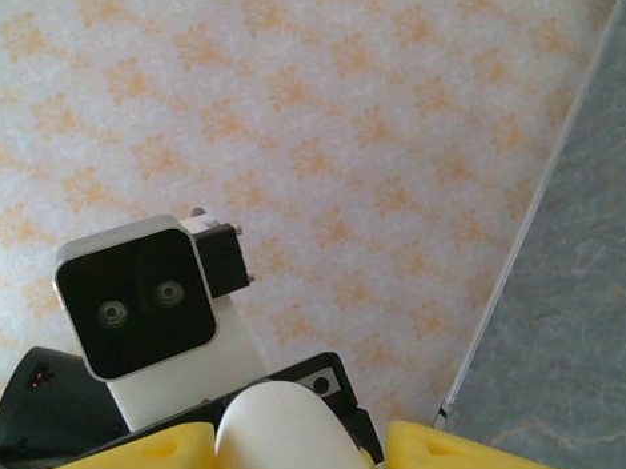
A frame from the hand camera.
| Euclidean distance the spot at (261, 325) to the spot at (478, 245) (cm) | 32.9 |
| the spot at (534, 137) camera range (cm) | 75.0 |
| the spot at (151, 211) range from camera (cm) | 65.3 |
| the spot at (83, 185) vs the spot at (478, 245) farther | spot at (478, 245) |
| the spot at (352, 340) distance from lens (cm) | 73.0 |
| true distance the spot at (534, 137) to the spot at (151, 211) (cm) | 53.9 |
